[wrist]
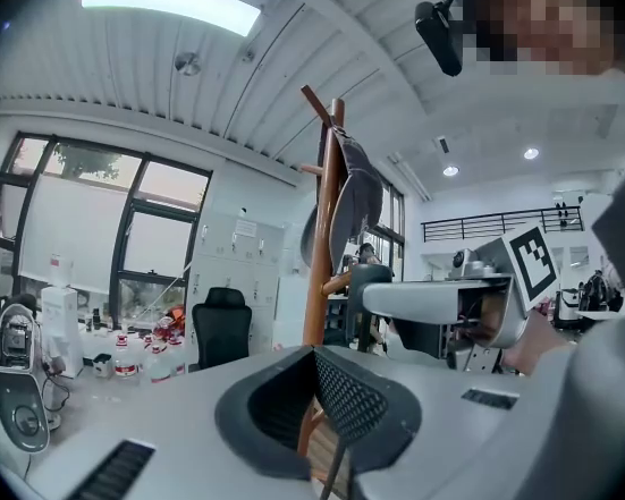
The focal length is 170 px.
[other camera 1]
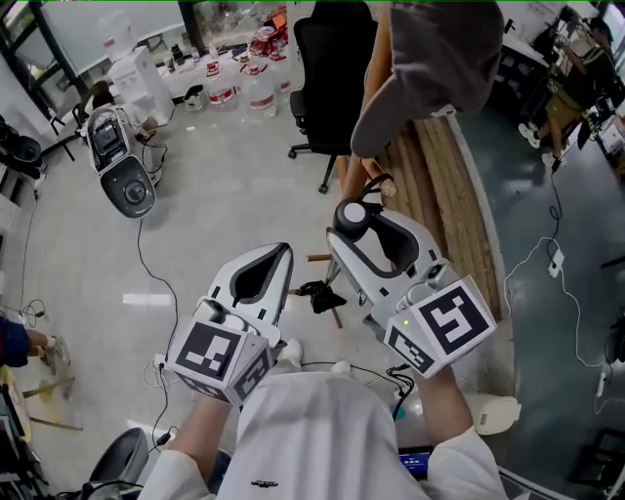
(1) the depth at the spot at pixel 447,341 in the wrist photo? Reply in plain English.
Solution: Close to 13 cm.
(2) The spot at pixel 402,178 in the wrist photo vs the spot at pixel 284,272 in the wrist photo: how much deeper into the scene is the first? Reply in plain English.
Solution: 296 cm behind.
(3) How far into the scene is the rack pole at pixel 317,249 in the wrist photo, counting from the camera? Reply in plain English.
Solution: The depth is 26 cm.
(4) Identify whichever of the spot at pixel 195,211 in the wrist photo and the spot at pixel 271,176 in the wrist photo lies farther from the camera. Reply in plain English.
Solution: The more distant is the spot at pixel 271,176 in the wrist photo.
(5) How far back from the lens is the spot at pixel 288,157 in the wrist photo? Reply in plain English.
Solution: 224 cm or so.
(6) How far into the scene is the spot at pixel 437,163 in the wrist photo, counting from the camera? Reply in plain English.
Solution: Maybe 413 cm.
